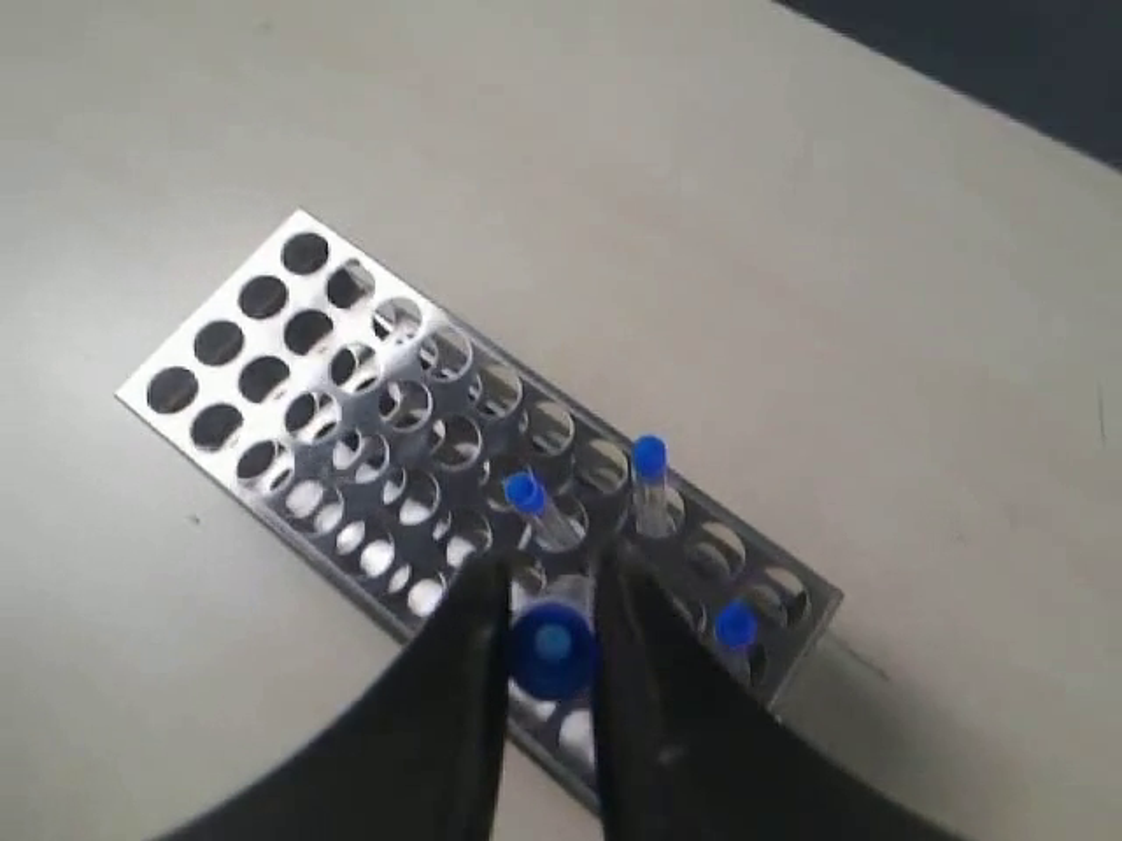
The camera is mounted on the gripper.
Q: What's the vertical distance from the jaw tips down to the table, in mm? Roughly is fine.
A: 277 mm
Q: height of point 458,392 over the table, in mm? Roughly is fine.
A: 82 mm
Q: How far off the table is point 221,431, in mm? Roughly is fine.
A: 83 mm
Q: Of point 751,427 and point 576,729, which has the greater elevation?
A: point 576,729
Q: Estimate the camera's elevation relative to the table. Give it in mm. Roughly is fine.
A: 400 mm
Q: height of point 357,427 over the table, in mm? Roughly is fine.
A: 82 mm
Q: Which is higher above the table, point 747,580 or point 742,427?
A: point 747,580
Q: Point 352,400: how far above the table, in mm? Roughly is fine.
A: 82 mm
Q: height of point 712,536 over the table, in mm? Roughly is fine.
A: 85 mm
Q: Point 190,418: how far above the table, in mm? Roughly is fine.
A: 87 mm
